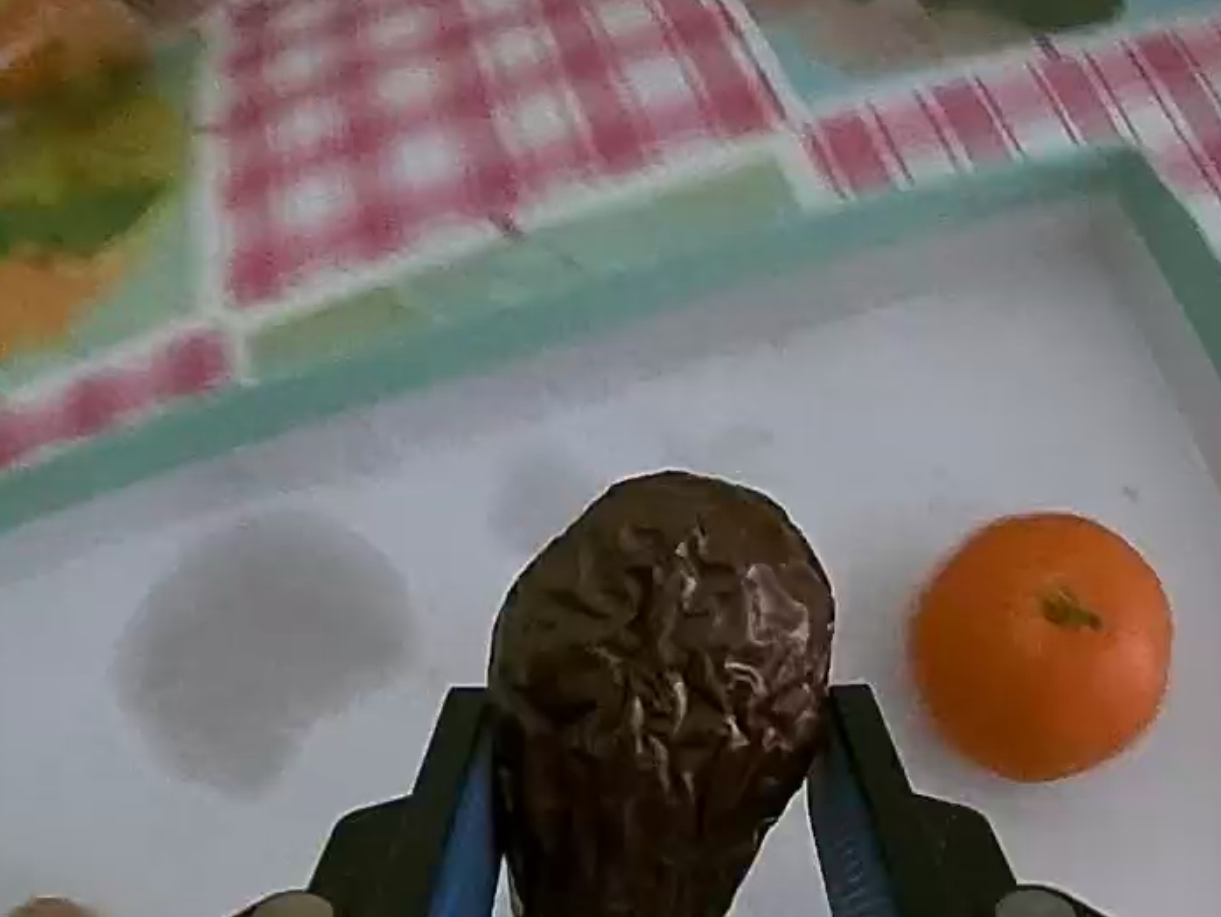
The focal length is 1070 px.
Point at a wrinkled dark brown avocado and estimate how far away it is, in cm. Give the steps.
Location: (658, 730)
Edges: (483, 717), (817, 754)
Apparent size = √((817 − 483)² + (754 − 717)²) = 336 px
Real size ≈ 3.4 cm
Depth = focal length × real size / apparent size = 1070 × 3.4 / 336 = 10.8 cm
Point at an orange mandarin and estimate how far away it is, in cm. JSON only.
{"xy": [1043, 646], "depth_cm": 13.5}
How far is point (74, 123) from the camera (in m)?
0.255
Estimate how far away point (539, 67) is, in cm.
23.0
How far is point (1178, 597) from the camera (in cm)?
16.5
